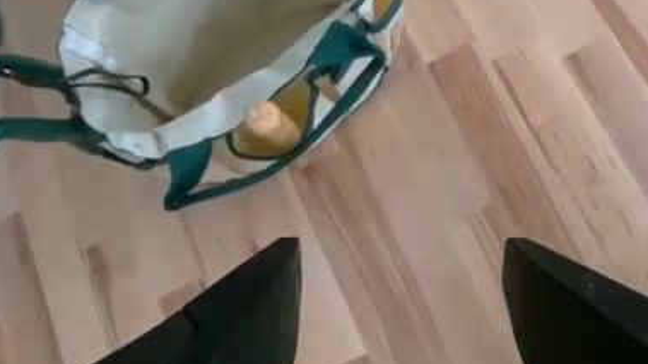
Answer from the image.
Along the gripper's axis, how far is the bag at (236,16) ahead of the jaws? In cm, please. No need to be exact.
Around 33 cm forward.
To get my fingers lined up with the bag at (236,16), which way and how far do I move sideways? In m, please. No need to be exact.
My estimate is 0.10 m to the left.
